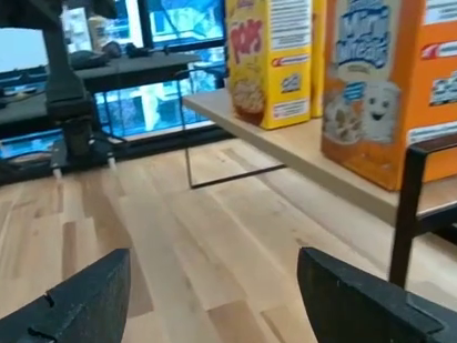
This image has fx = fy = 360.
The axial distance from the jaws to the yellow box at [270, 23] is 212mm.
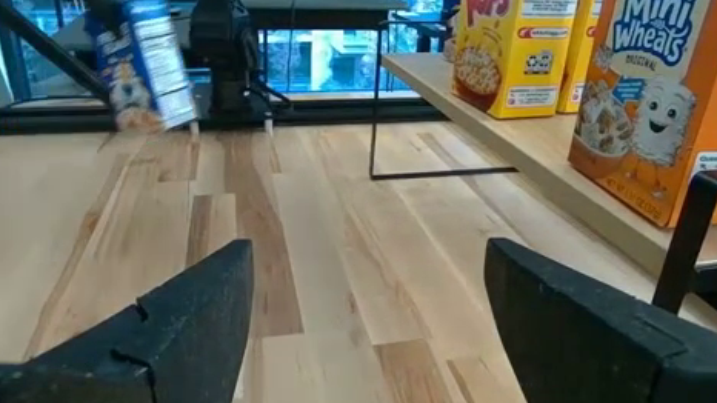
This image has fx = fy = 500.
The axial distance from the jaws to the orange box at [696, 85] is 84mm.
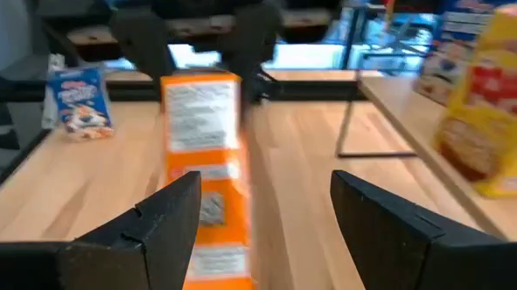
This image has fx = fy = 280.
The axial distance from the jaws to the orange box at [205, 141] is 33mm.
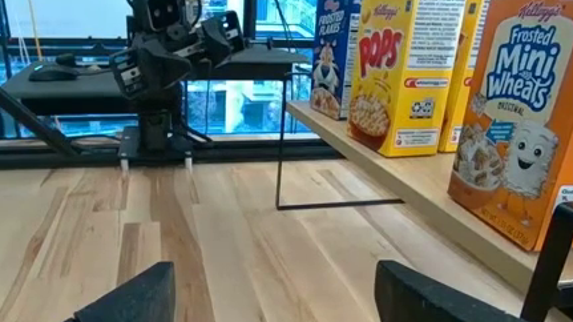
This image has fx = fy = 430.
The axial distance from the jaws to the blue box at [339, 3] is 375mm.
